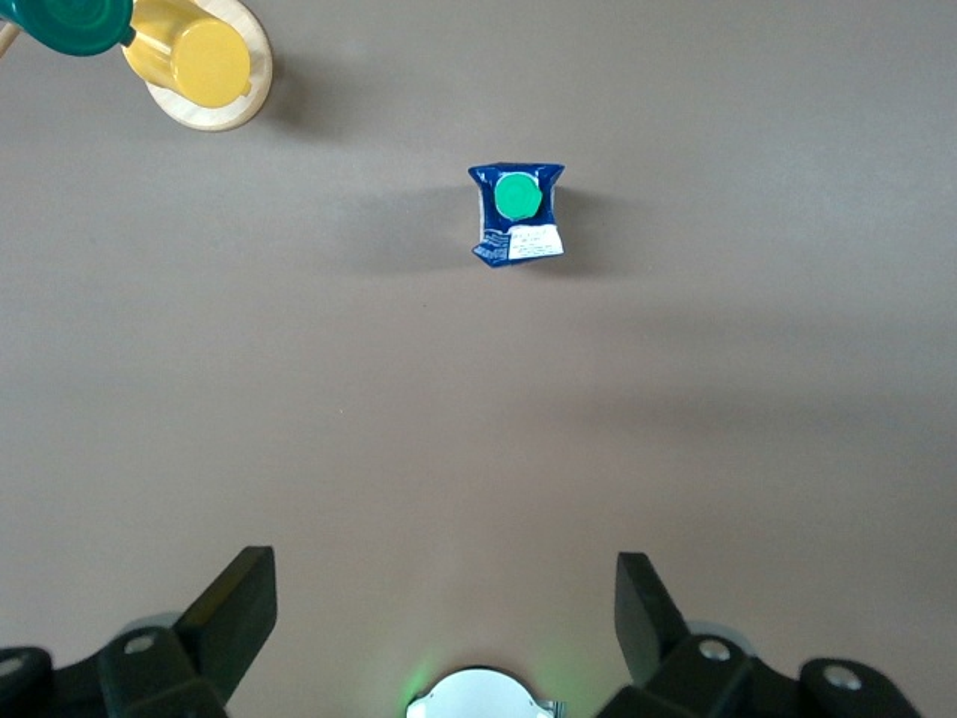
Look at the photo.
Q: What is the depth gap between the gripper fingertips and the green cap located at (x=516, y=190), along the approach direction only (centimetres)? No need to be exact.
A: 25 cm
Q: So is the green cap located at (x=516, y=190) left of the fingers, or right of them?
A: right
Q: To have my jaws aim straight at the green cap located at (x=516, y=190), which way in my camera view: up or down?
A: up
